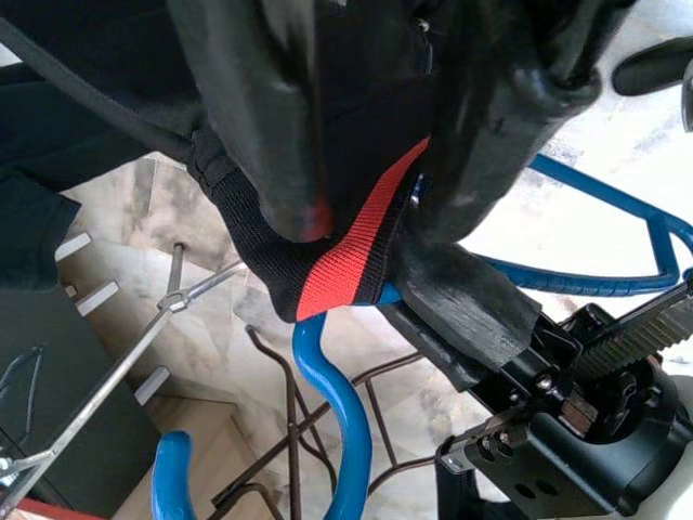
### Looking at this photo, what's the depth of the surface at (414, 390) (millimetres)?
Its depth is about 1204 mm.

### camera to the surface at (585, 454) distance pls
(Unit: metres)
0.126 m, roughly.

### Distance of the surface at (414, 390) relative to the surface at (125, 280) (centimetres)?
It comes to 93.9 cm.

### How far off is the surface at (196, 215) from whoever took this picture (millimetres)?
Looks like 1112 mm.

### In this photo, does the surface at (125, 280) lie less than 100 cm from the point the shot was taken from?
Nope

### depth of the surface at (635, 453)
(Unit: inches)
The depth is 4.9 in.

